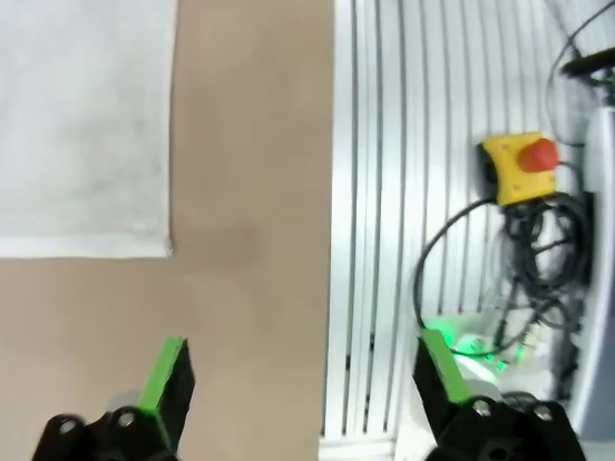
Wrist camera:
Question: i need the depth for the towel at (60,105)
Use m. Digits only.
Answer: 0.287

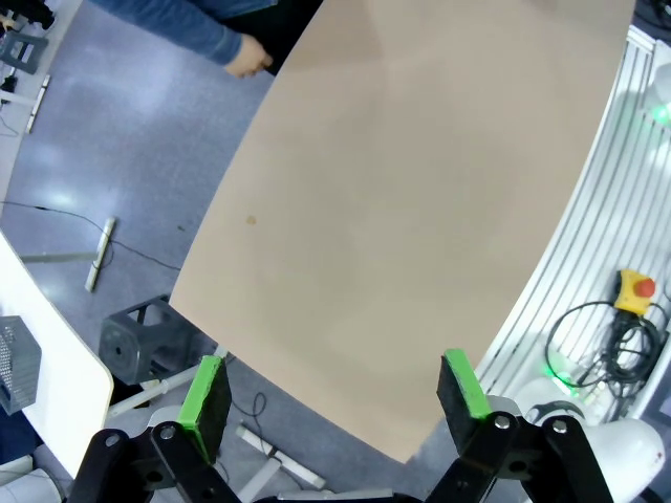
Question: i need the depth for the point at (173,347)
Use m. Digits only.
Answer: 1.804

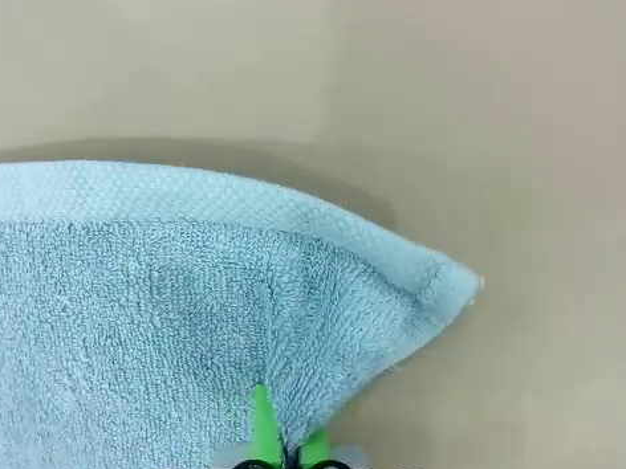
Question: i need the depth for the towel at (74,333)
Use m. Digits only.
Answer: 0.132

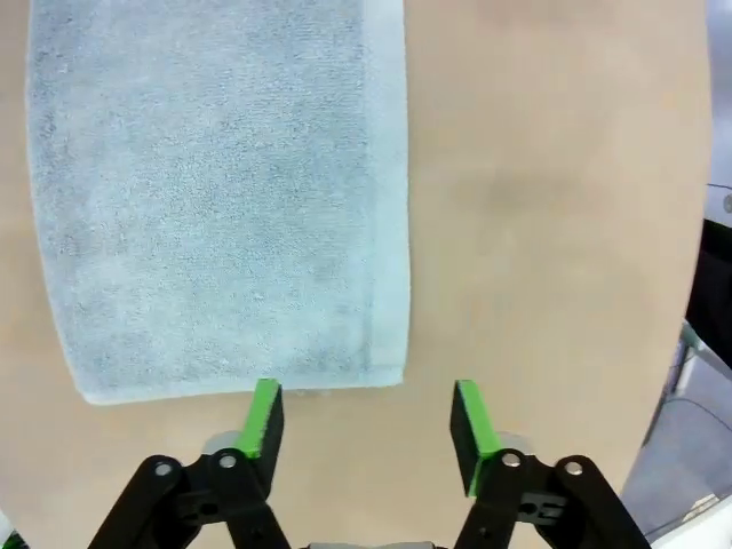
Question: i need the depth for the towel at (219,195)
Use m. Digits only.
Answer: 0.174

